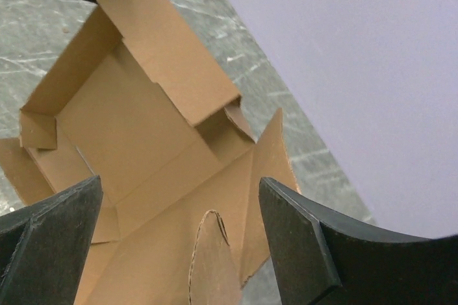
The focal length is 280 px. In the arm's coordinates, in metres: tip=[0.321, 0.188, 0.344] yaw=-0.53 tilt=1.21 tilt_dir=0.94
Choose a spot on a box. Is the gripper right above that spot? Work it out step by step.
Box: at (132, 117)
Spot straight below the gripper: (136, 221)
Offset right in the image ≈ -0.021 m
Offset up in the image ≈ 0.141 m
Image right, in the arm's axes = (cos(yaw), sin(yaw)) = (cos(-0.53), sin(-0.53)) = (0.863, -0.506)
Image up, in the arm's axes = (-sin(yaw), cos(yaw)) = (0.506, 0.863)
Move = offset right * image right + offset up * image up = -0.021 * (0.863, -0.506) + 0.141 * (0.506, 0.863) = (0.053, 0.132) m
New position = tip + move = (0.321, 0.188) + (0.053, 0.132) = (0.374, 0.320) m
Distance to move = sqrt(0.053^2 + 0.132^2) = 0.142 m
Lined up (within 0.02 m)? 0.142 >= 0.02, so no
